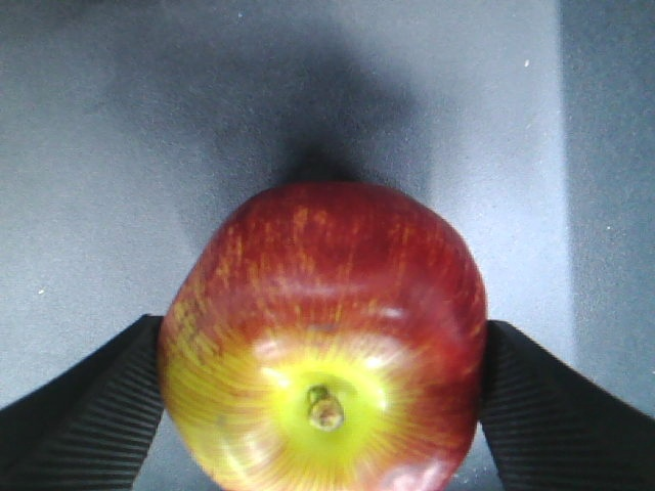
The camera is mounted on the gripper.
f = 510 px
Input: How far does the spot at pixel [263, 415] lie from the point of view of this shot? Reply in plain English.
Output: Estimated at 9.7 centimeters.
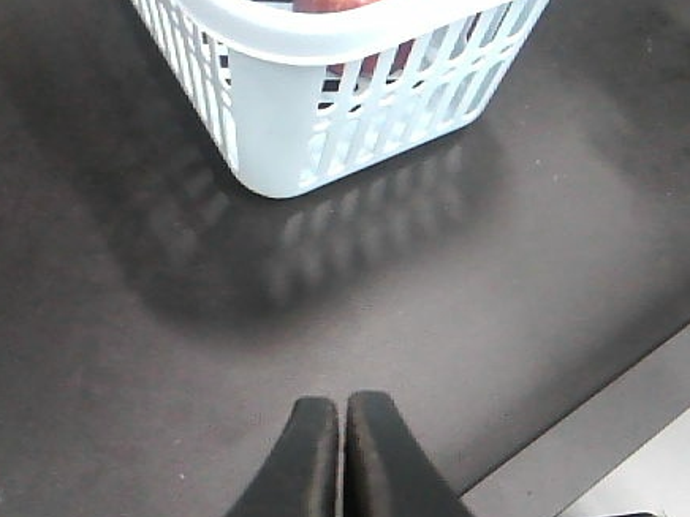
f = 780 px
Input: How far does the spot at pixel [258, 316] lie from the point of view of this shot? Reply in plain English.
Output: Estimated at 36.7 centimeters.
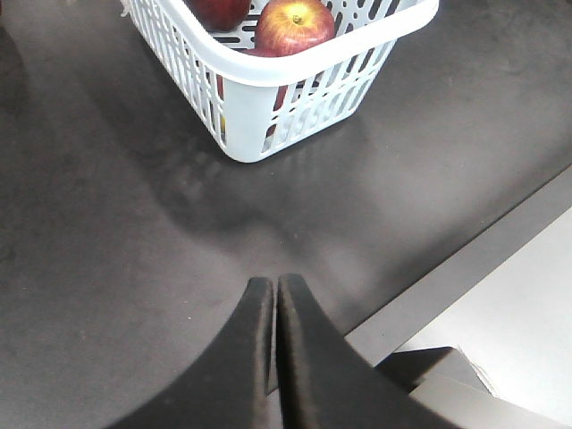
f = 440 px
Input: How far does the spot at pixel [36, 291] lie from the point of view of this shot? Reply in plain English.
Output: Estimated at 32.5 centimeters.
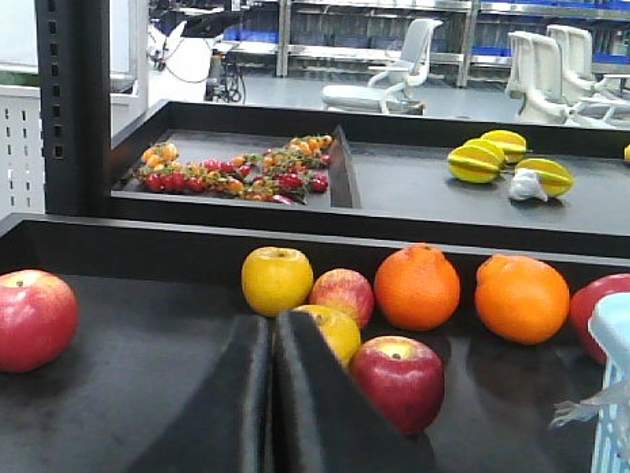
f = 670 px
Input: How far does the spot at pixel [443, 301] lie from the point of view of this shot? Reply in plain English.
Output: Estimated at 74.0 centimeters.
